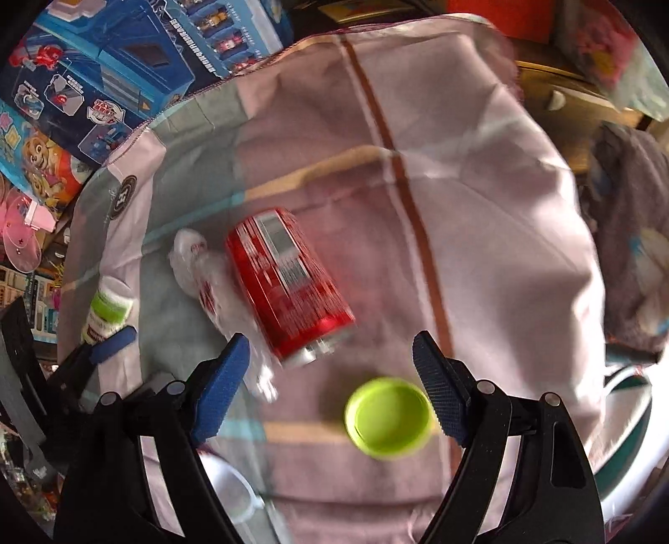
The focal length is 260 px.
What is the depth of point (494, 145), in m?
0.146
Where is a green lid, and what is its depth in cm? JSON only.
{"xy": [389, 414], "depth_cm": 14.8}
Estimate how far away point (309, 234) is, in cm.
19.8
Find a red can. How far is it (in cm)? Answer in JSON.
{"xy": [303, 314], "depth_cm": 13.3}
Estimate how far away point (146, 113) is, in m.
0.244
